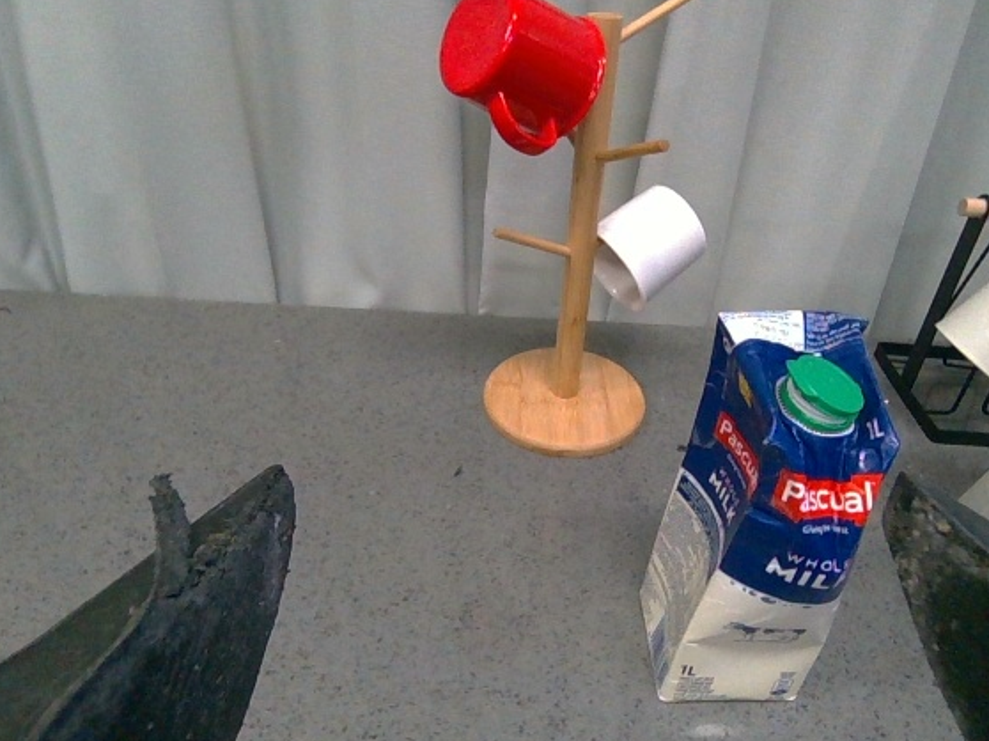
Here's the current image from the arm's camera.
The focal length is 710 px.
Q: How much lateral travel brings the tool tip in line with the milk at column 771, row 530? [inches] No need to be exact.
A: 4 in to the right.
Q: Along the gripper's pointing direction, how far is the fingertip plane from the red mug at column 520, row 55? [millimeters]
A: 323 mm.
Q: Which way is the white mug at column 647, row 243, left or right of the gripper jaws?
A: Right.
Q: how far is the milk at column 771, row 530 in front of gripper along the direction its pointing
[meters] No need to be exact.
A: 0.13 m.
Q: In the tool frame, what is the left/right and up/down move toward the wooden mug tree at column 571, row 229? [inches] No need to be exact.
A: 1 in to the right, then 4 in down.
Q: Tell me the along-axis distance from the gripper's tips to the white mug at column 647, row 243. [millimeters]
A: 389 mm.
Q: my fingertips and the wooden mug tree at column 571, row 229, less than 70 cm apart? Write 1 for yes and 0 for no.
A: 1
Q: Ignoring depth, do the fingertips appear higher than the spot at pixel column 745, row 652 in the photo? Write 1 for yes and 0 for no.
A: 1.
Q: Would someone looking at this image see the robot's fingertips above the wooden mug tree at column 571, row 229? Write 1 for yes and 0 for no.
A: 0.
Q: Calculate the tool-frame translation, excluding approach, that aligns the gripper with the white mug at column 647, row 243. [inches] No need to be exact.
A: 3 in to the right, then 4 in down.
